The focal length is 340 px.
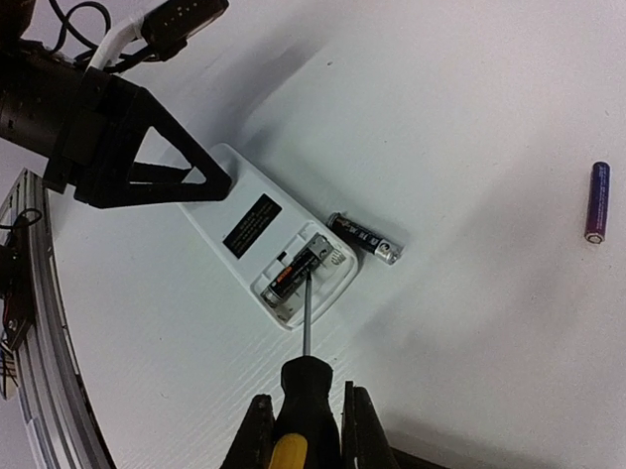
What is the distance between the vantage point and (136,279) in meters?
0.24

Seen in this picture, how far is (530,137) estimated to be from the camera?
16.0cm

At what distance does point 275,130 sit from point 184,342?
0.518 feet

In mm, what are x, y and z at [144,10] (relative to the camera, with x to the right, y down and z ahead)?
(-95, -129, 149)

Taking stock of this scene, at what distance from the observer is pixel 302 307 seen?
167 millimetres

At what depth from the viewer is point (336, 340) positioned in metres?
0.17

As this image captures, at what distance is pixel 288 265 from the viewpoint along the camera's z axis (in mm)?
173

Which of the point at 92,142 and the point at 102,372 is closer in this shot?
the point at 92,142

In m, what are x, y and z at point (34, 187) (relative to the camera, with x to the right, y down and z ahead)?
(-0.439, -0.074, 0.410)

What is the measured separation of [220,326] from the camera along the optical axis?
194mm

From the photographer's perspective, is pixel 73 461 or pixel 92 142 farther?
pixel 73 461

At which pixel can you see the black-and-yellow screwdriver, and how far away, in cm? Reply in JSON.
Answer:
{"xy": [307, 389], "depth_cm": 9.3}

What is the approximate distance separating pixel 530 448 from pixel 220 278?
0.20 metres

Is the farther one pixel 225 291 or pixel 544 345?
pixel 225 291

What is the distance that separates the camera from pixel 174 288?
220 millimetres

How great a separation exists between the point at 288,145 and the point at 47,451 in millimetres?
350

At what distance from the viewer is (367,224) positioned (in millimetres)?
182

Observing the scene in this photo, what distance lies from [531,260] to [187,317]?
20.1 cm
